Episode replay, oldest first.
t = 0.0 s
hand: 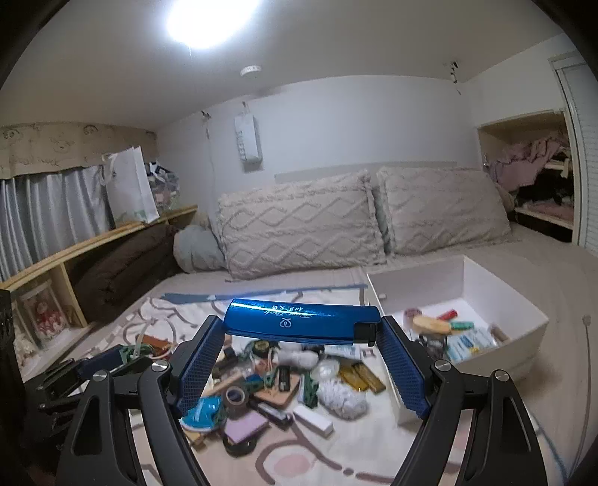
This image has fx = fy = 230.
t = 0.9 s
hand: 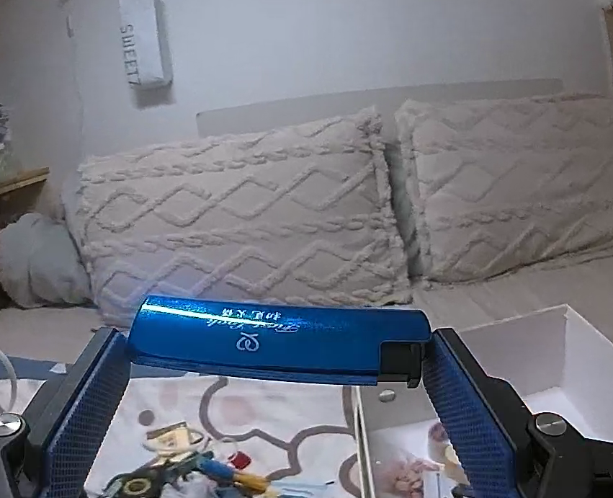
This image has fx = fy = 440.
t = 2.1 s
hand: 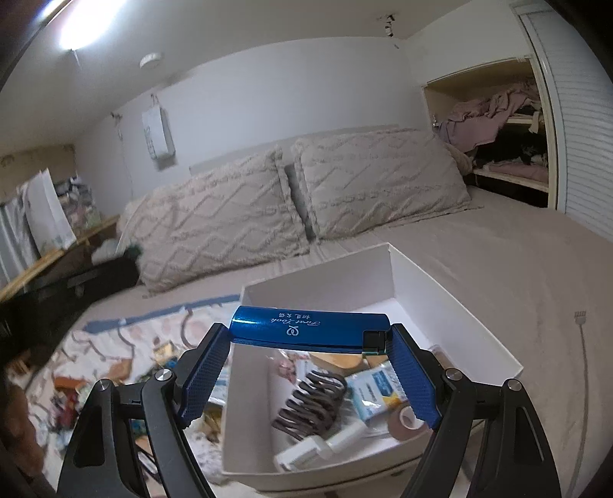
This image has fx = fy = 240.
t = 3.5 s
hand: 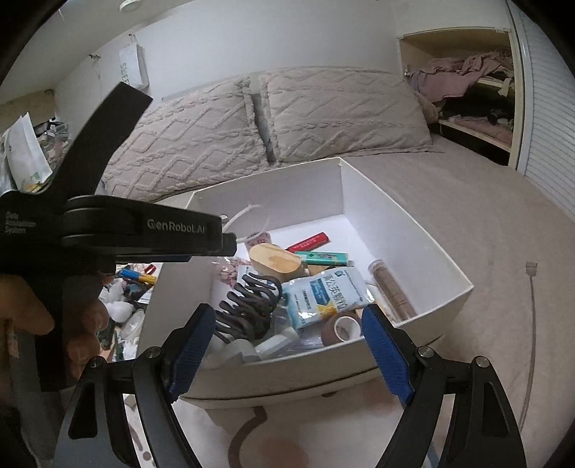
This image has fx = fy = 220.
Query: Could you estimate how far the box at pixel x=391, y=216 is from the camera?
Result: The box at pixel x=391, y=216 appears at a camera distance of 233 millimeters.
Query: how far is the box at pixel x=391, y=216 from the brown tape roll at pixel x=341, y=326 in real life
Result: The distance from the brown tape roll at pixel x=341, y=326 to the box at pixel x=391, y=216 is 133 millimeters.
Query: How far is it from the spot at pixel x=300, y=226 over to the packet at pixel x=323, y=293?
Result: The 3D distance between the spot at pixel x=300, y=226 and the packet at pixel x=323, y=293 comes to 188 millimeters.
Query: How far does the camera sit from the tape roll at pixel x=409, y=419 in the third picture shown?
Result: From the lens, the tape roll at pixel x=409, y=419 in the third picture shown is about 198 millimeters away.
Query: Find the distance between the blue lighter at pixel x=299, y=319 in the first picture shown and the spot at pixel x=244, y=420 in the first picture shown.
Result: The vector from the blue lighter at pixel x=299, y=319 in the first picture shown to the spot at pixel x=244, y=420 in the first picture shown has a length of 293 millimeters.
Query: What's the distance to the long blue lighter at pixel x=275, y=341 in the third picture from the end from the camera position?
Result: The long blue lighter at pixel x=275, y=341 in the third picture from the end lies at roughly 112 millimeters from the camera.
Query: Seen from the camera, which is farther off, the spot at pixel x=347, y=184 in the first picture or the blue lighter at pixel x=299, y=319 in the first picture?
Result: Checking the spot at pixel x=347, y=184 in the first picture against the blue lighter at pixel x=299, y=319 in the first picture, the farther from the camera turns out to be the spot at pixel x=347, y=184 in the first picture.
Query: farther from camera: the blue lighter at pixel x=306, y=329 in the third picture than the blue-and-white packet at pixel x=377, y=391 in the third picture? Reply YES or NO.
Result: NO
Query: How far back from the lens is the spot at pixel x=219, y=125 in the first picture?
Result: The spot at pixel x=219, y=125 in the first picture sits 1228 millimeters from the camera.
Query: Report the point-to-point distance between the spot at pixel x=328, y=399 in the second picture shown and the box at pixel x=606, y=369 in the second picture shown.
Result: The spot at pixel x=328, y=399 in the second picture shown and the box at pixel x=606, y=369 in the second picture shown are 330 millimeters apart.
